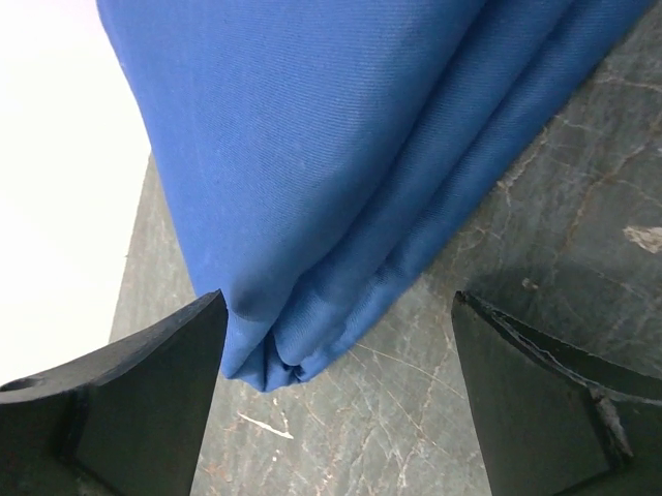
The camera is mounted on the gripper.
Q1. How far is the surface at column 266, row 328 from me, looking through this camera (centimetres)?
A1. 16.4cm.

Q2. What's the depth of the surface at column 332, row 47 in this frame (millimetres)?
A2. 109mm.

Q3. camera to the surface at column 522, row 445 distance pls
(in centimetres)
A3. 9.1cm.

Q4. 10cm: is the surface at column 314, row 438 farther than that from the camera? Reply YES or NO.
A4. YES.

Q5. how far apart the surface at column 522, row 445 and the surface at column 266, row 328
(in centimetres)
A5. 9.7cm.

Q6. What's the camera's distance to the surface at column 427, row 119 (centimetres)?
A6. 11.6cm.

